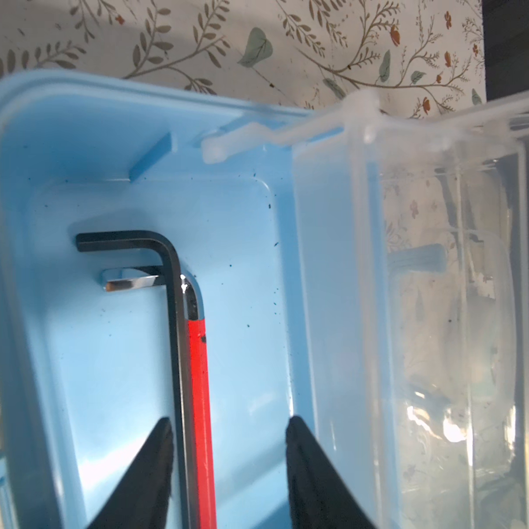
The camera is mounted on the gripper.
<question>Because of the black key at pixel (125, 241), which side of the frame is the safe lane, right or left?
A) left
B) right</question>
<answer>B) right</answer>
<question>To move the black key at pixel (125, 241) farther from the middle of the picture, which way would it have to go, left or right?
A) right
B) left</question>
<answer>B) left</answer>
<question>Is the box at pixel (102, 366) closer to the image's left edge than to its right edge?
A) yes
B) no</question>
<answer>A) yes</answer>
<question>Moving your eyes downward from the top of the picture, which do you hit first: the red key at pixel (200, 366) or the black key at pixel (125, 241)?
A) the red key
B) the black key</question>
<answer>B) the black key</answer>
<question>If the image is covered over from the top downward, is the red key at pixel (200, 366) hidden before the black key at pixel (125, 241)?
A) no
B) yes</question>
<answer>A) no</answer>
